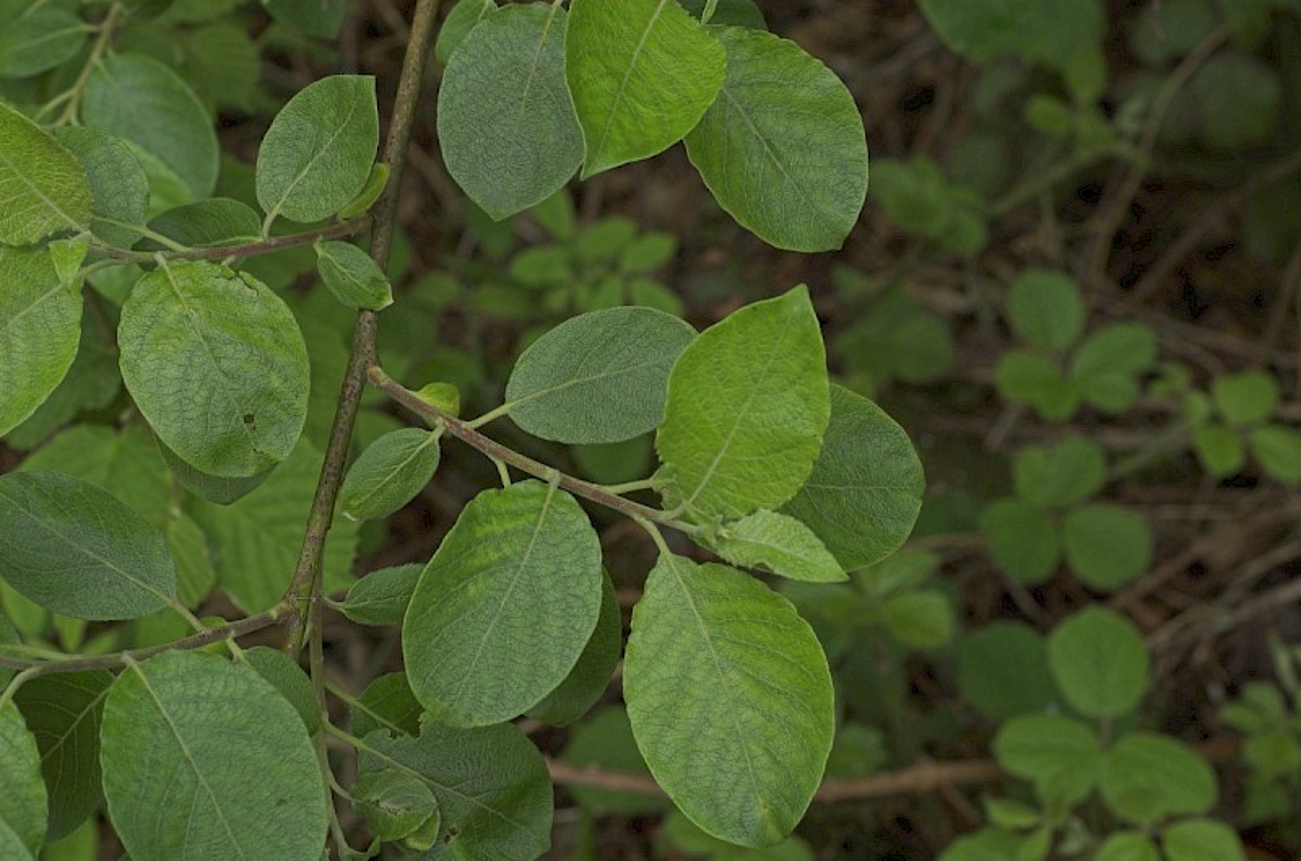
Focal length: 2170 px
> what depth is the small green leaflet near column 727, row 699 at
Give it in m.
About 0.455 m from the camera.
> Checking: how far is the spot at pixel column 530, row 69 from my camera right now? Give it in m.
The camera is 0.514 m from the spot at pixel column 530, row 69.
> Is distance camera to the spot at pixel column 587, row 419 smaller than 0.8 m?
yes
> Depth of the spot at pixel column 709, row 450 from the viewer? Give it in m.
Around 0.458 m.
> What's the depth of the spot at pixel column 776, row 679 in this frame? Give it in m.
Approximately 0.456 m.
